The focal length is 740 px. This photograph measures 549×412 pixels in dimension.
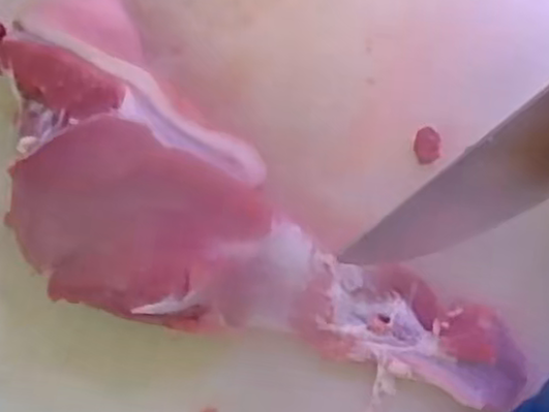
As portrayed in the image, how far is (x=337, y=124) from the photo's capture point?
402mm

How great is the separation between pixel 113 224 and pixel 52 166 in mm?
42

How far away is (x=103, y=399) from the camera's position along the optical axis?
0.38 m

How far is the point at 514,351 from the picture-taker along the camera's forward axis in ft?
1.16

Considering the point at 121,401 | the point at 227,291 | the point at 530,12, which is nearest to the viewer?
the point at 227,291

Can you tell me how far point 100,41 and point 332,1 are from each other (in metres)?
0.13

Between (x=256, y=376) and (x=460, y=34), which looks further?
(x=460, y=34)

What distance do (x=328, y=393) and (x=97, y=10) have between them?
0.23m

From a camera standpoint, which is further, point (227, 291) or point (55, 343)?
point (55, 343)

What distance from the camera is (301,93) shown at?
0.41 meters

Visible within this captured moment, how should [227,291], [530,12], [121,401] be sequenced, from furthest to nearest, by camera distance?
[530,12]
[121,401]
[227,291]

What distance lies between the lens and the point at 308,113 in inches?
15.94

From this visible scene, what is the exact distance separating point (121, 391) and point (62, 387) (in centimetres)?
3.0

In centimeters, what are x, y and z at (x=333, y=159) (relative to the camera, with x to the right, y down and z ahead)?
(3.1, -2.4, 39.4)

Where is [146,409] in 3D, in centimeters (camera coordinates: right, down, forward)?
(-6.3, 10.1, 37.3)

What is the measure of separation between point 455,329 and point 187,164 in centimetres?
15.0

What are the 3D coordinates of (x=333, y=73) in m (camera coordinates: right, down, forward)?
(0.033, -0.073, 0.414)

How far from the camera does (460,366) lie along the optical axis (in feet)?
1.16

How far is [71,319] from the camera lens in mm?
390

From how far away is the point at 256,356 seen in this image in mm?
378

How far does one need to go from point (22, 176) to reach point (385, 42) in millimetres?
202

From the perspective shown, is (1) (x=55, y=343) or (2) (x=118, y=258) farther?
(1) (x=55, y=343)

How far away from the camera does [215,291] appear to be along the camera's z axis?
339 millimetres
